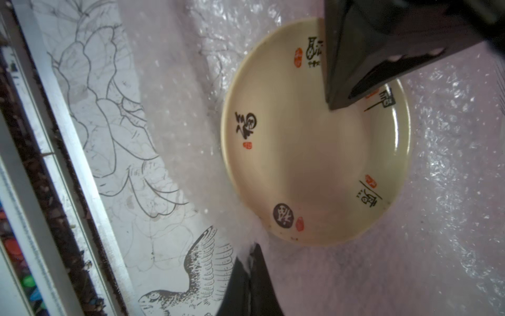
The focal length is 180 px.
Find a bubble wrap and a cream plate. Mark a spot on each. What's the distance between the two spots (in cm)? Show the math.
Bubble wrap: pixel (423, 265), depth ≈ 18.1 cm
Cream plate: pixel (318, 165), depth ≈ 14.8 cm
Gap in the image plane ≈ 15.5 cm
Depth gap = 18.1 − 14.8 = 3.3 cm
Straight-line distance = √(gap in the image plane² + depth gap²) = √(15.5² + 3.3²) = 15.8 cm
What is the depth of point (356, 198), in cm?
14.9
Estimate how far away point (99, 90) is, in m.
0.119
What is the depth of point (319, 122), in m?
0.146
